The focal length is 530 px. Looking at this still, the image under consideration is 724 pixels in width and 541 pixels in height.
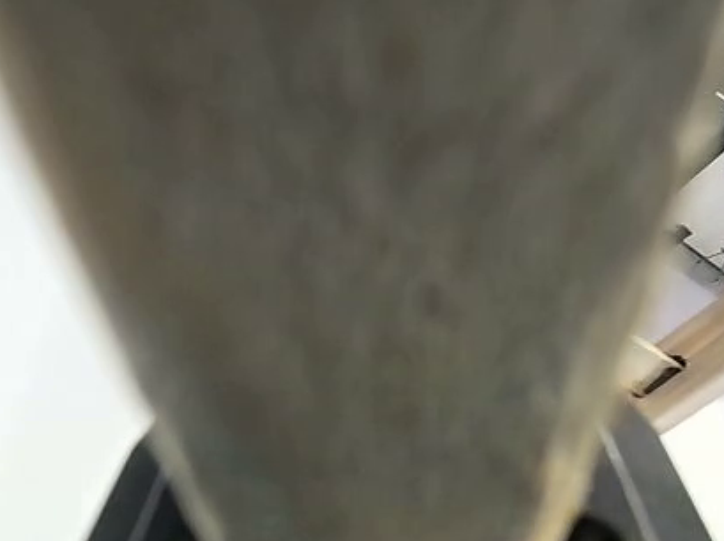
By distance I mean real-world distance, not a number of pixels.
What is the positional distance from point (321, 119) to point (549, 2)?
0.063ft

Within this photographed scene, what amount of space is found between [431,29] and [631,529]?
5.1 centimetres

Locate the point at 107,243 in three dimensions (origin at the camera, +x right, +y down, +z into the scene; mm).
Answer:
(-23, -2, 47)

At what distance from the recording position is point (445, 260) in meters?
0.047

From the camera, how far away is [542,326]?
4.9cm

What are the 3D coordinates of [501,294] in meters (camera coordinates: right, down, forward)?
(0.012, 0.002, 0.048)

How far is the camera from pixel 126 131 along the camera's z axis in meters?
0.043

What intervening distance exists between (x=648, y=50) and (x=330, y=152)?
2.5cm

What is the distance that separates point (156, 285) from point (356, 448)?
2.5 centimetres

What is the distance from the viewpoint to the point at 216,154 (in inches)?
1.71

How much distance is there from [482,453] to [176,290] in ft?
0.110

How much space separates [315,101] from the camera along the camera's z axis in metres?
0.043

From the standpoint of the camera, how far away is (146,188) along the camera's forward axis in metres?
0.045

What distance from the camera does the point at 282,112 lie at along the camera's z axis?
0.141 feet

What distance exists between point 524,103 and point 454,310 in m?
0.018

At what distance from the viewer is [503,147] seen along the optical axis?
43mm

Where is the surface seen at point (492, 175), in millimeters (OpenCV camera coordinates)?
(11, -8, 44)

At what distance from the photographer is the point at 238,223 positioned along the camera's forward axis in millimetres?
45
